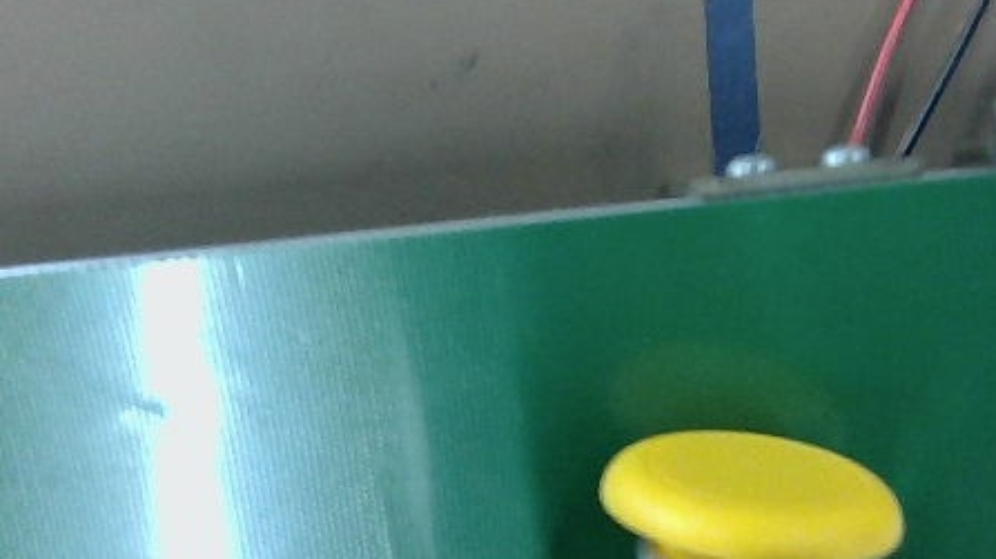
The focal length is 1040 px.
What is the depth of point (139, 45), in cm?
22.0
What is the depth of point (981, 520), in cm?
16.1
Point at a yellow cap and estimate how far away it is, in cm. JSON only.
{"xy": [754, 515], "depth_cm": 13.1}
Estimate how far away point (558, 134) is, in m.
0.222
